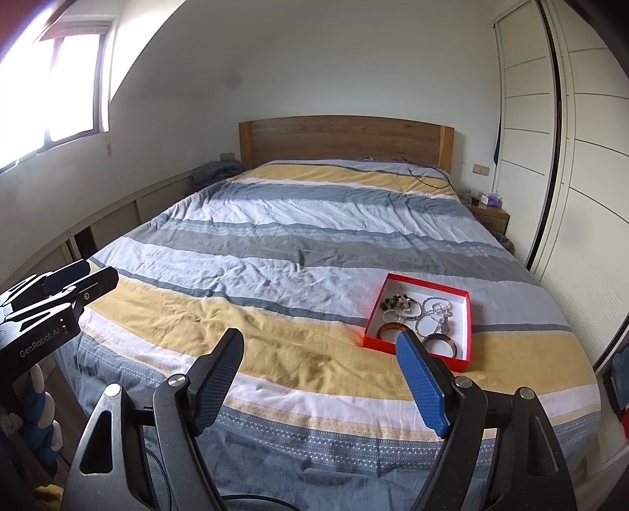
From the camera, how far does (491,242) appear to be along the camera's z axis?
797mm

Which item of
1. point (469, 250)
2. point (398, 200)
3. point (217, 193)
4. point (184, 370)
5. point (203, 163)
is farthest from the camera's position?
point (203, 163)

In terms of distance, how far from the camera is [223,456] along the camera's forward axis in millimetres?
235

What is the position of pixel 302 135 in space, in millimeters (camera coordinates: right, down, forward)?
(-152, -1121, 1818)

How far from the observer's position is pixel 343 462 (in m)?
0.25

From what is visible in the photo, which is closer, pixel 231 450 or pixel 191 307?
pixel 231 450

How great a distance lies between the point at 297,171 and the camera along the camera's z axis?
159.2 cm

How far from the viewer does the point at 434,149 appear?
1.65 meters

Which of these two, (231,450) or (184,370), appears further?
(184,370)

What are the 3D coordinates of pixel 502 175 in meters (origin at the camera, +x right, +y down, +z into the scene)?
(1.577, -0.805, 1.539)

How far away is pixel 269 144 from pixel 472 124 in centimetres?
180.7

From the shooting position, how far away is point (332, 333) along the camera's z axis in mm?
455

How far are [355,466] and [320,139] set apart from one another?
2.06 metres

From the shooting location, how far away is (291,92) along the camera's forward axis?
5.464 ft

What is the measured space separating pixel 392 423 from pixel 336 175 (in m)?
1.52

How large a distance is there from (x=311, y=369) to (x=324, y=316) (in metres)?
0.13

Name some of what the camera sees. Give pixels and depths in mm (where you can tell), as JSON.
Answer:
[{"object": "brown bangle", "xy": [389, 326]}, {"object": "shallow red box", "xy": [468, 316], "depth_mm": 438}, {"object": "nightstand", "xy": [489, 214], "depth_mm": 1514}]

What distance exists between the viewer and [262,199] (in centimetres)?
124.6
